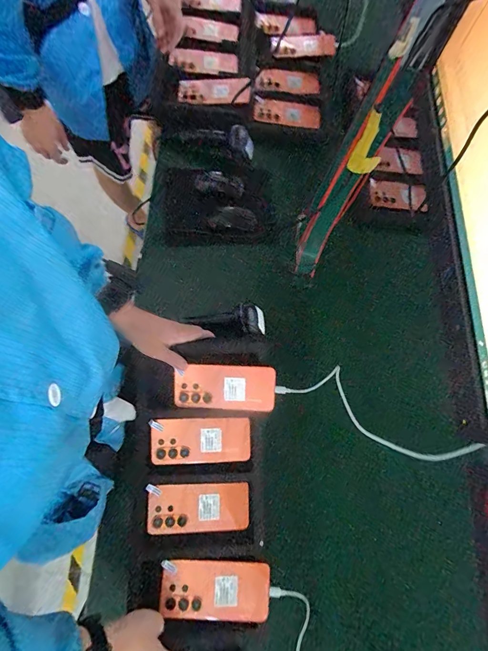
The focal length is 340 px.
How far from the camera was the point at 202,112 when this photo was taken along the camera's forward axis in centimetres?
77.8

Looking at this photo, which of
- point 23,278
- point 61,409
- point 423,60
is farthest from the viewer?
point 423,60

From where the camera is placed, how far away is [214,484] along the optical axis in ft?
1.908

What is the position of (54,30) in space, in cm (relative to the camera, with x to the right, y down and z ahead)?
(-36.8, -57.2, 65.7)

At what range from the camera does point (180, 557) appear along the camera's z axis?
0.548 m

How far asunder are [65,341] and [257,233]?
521mm

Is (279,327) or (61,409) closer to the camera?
(61,409)

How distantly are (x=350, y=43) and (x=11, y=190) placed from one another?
0.958 meters

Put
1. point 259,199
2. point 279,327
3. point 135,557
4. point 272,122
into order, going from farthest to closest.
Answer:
point 272,122 → point 259,199 → point 279,327 → point 135,557

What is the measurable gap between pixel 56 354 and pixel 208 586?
0.462m

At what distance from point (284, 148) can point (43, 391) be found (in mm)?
772

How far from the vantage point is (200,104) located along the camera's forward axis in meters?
0.787

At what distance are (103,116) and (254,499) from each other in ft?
2.894

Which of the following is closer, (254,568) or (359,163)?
(359,163)

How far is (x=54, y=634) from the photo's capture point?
1.203ft

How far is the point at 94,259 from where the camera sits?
47.3 centimetres

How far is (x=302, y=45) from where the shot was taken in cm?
92.1

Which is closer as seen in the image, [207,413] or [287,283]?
[207,413]

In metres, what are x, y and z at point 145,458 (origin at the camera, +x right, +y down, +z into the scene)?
(-0.166, 0.224, 0.570)

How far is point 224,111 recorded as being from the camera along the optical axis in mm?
772

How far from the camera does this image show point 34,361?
0.278 m

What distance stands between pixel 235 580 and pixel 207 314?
44.6 centimetres

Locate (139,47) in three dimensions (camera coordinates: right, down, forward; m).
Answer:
(-0.242, -0.644, 0.784)
